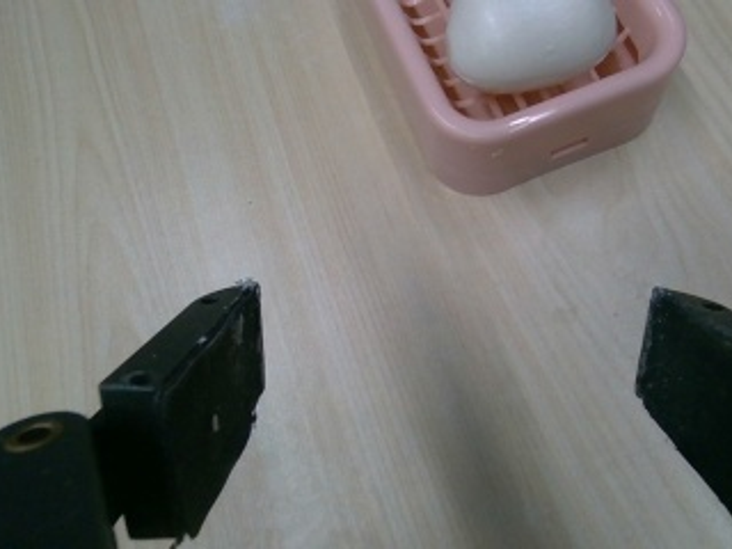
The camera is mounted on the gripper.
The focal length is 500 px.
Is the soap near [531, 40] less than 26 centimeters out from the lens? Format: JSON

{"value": true}

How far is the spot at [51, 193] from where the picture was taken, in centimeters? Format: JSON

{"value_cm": 20.6}

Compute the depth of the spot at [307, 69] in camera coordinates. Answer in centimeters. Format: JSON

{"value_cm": 20.1}

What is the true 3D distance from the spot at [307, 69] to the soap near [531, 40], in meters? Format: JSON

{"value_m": 0.096}

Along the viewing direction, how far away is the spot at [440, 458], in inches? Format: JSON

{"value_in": 6.1}

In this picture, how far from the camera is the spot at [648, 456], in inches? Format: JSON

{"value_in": 5.6}

